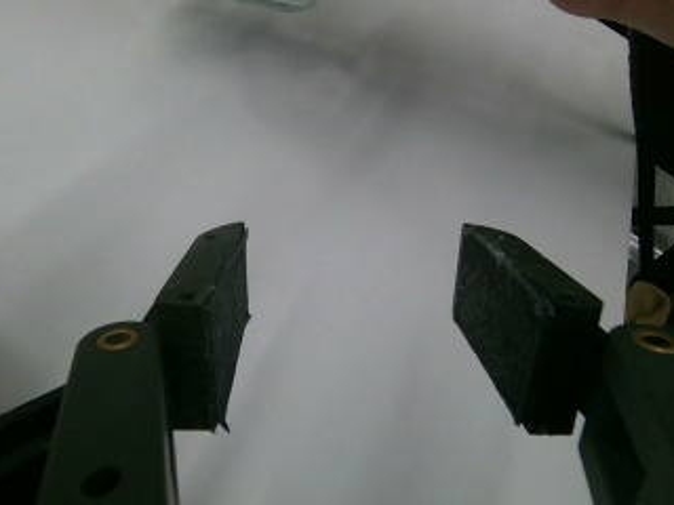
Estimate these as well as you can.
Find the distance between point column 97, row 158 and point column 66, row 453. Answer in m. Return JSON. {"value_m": 0.173}
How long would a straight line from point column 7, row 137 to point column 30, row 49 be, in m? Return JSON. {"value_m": 0.055}
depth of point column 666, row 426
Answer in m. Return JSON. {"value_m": 0.057}
